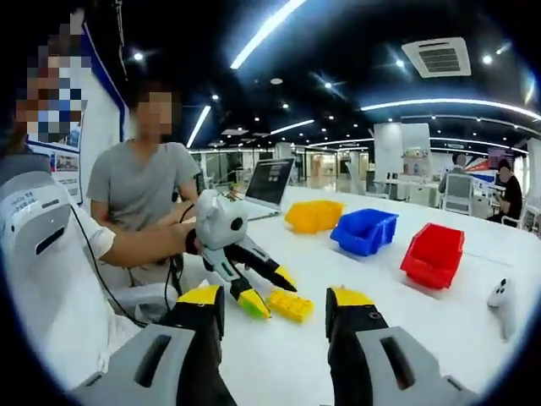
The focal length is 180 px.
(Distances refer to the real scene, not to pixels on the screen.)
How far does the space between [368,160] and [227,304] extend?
5.796 metres

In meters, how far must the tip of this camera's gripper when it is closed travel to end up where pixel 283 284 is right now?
0.149

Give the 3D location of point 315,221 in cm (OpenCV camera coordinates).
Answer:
(12.1, 4.9, 51.4)

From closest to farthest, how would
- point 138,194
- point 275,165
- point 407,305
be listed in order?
point 407,305
point 138,194
point 275,165

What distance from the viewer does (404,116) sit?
3530 mm

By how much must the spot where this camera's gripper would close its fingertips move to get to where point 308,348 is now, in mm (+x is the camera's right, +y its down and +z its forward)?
(29, 114, 28)

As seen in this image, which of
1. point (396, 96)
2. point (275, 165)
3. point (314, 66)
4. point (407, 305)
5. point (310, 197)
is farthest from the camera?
point (396, 96)

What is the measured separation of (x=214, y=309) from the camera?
0.257 ft

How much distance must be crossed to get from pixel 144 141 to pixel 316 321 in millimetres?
691

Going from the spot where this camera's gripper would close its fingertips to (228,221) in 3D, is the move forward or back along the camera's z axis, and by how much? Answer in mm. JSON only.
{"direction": "forward", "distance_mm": 118}

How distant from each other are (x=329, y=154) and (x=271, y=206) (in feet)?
15.693

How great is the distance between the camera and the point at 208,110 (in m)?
3.805

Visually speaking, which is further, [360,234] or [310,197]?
[310,197]

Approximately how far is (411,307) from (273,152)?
17.818 ft

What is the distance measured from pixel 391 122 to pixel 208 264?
19.094 feet

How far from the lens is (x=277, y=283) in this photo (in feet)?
0.867

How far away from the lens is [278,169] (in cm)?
82.4

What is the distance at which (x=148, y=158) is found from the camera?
1.721 feet

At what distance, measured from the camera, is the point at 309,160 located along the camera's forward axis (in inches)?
203.60

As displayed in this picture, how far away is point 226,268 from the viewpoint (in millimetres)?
232

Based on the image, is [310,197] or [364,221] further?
[310,197]

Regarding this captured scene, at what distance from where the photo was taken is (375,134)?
15.203ft

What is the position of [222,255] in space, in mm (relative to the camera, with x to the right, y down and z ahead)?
(-76, 76, 248)

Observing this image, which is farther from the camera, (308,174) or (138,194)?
(308,174)

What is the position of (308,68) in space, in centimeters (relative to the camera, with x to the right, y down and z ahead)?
(58.7, -230.6, 235.3)

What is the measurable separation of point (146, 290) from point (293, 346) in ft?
1.228

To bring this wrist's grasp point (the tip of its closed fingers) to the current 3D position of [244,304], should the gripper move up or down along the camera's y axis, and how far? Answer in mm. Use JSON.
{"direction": "down", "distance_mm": 76}
